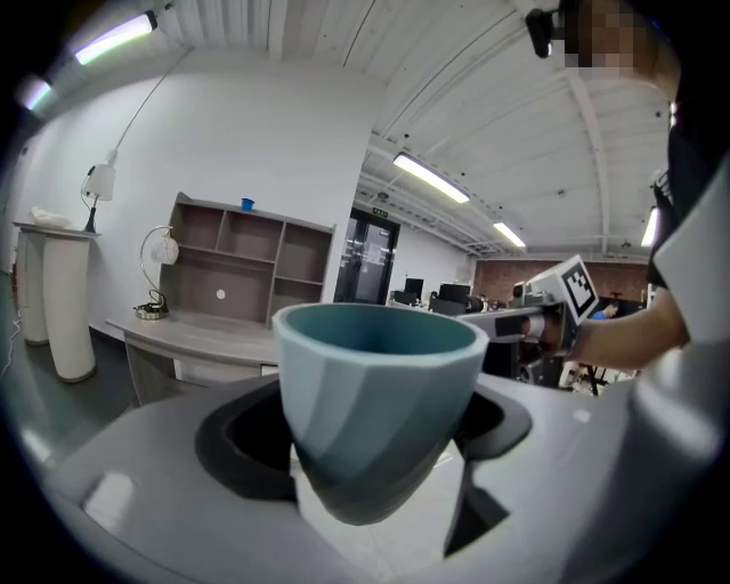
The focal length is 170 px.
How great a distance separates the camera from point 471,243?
429.3 centimetres

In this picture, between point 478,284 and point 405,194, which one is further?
point 478,284

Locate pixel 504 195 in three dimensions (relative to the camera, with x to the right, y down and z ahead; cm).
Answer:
(225.7, -158.5, 214.3)

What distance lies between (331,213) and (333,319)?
3.325 ft

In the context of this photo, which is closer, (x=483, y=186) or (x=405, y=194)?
(x=483, y=186)

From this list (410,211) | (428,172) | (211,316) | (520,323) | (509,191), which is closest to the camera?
(520,323)

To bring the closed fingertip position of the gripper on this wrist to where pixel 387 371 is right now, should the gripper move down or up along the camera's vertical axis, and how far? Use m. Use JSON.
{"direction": "up", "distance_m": 0.028}

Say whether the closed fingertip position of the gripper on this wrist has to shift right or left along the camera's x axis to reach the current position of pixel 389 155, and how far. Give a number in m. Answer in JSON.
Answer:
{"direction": "right", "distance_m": 0.275}

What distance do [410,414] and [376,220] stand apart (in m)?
4.047

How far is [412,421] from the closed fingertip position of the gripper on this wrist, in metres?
0.054

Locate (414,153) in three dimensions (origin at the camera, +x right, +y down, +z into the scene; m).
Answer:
(0.649, -1.880, 1.907)

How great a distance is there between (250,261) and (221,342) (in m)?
0.470

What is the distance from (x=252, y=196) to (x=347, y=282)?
2958 millimetres

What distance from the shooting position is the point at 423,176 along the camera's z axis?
5.803 feet

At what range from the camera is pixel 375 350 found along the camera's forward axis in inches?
4.54

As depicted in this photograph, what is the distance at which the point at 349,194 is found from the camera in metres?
1.001

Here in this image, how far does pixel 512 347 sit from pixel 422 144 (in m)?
2.508

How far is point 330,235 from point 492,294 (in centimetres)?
519.4

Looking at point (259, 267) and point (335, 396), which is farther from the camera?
point (259, 267)

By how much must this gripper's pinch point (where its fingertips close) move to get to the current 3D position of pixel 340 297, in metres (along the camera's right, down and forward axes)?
(-0.574, 0.051, 3.595)

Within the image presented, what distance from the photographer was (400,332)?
0.112 metres

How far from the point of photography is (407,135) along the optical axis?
1600 millimetres

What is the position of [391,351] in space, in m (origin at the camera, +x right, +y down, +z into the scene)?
(0.017, 0.041, 0.114)

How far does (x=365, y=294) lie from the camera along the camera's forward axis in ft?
13.094

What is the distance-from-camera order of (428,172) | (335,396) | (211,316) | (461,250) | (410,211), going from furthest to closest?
(461,250)
(410,211)
(428,172)
(211,316)
(335,396)

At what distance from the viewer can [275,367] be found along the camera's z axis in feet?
1.820

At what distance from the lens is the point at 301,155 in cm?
84.9
